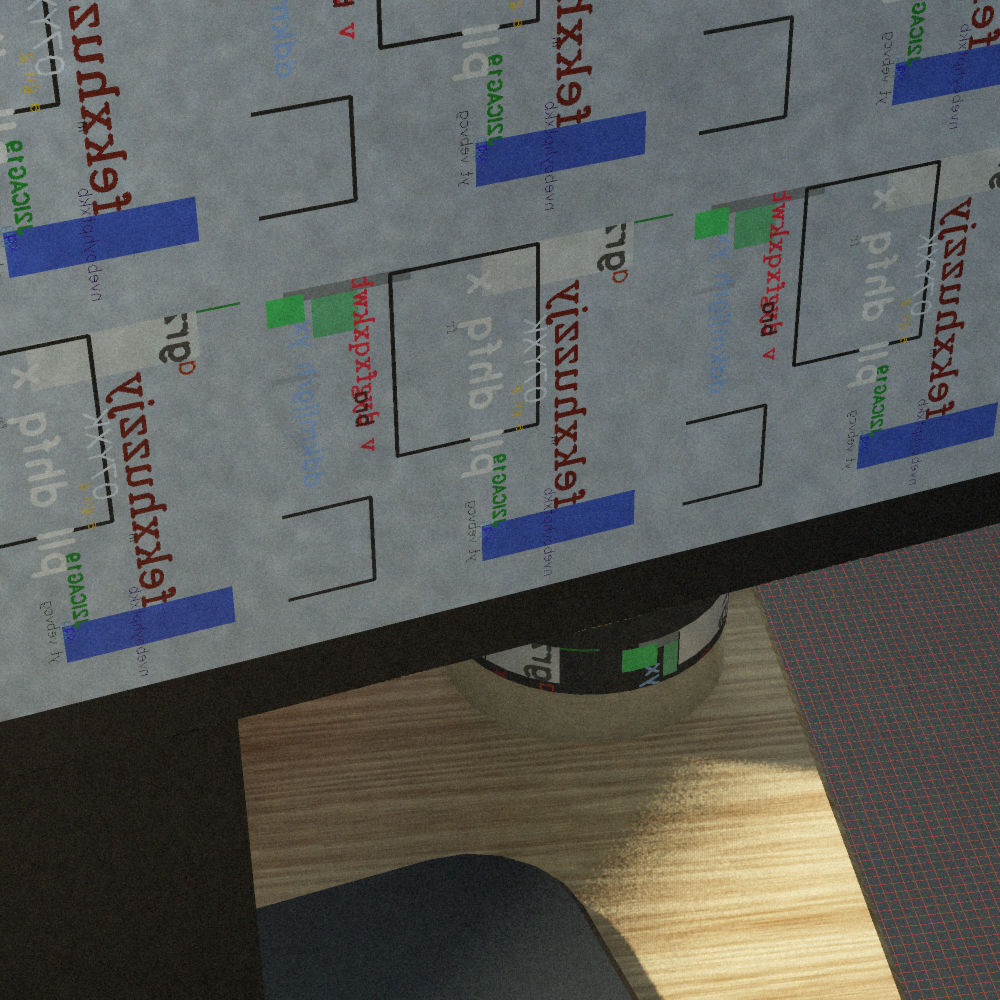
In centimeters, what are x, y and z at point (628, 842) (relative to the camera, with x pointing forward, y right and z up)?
(52.8, 2.9, -7.6)

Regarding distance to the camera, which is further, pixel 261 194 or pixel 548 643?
pixel 548 643

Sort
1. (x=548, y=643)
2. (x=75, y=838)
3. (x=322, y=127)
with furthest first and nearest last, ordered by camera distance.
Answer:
(x=548, y=643) > (x=75, y=838) > (x=322, y=127)

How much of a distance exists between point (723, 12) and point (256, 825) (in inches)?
10.73

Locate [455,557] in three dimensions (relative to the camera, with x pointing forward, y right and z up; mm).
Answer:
(349, -7, -8)

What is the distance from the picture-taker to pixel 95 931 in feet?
1.239

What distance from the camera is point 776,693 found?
0.569 metres

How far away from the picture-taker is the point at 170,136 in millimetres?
294

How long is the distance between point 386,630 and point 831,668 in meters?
1.519

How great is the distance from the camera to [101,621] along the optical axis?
332 mm

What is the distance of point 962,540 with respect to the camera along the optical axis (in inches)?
77.75

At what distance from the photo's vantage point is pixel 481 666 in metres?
0.555

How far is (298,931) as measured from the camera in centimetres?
49.4

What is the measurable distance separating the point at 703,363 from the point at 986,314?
0.048 m

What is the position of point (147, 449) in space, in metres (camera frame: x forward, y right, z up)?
(0.319, -0.047, 0.007)

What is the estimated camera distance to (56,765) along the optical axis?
34.3 centimetres

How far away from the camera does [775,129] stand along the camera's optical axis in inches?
12.91

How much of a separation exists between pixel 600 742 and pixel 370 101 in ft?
0.912

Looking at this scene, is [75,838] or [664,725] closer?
[75,838]

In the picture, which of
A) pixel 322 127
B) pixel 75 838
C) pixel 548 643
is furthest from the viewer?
pixel 548 643

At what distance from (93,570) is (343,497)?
0.119ft

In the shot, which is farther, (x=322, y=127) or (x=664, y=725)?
(x=664, y=725)
